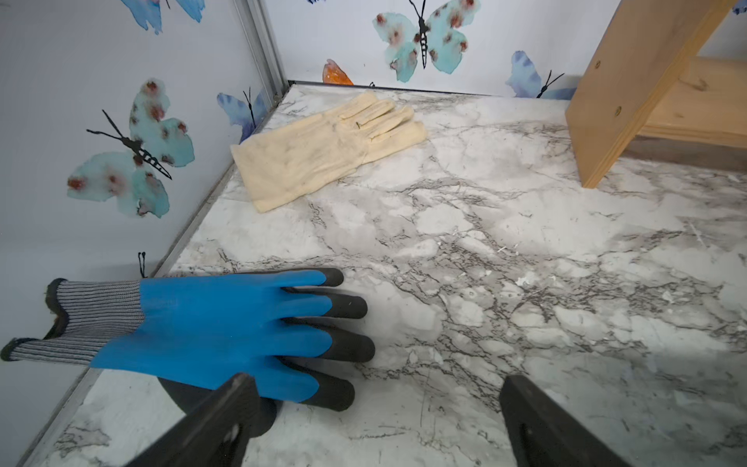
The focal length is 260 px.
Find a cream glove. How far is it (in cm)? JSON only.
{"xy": [323, 149], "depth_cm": 34.5}
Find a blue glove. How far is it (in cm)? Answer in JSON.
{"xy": [210, 323], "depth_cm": 20.3}
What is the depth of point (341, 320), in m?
0.23
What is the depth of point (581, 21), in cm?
35.0
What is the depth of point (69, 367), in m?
0.22
